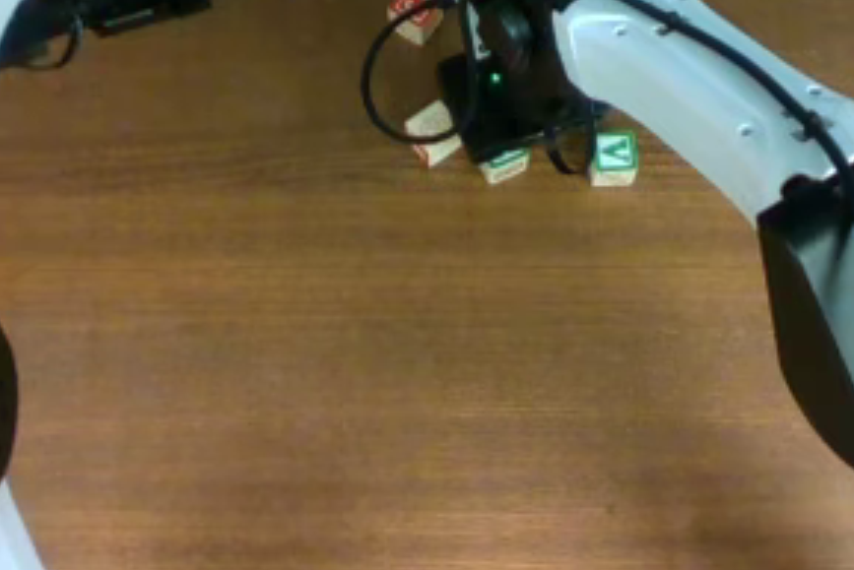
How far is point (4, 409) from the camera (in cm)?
52.7
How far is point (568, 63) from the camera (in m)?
0.668
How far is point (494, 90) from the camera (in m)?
0.818
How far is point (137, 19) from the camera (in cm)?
77.7
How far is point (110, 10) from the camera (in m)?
0.769
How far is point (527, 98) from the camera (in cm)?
79.0
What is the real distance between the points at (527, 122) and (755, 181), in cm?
29.1
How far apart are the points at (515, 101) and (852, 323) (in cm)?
32.8
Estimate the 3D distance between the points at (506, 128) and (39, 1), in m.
0.288
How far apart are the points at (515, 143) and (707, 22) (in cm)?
24.4
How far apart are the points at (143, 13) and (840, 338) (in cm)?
44.1
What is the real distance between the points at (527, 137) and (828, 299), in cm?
35.1
